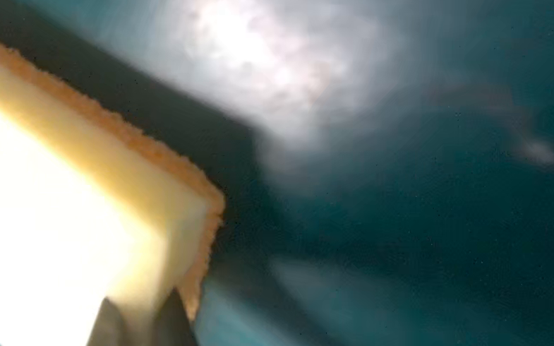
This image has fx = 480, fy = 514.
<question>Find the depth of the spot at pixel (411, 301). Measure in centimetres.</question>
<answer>around 9.2 centimetres</answer>
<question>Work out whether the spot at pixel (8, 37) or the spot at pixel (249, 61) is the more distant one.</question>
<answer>the spot at pixel (8, 37)</answer>
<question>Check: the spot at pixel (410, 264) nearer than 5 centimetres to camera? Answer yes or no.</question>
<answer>no</answer>
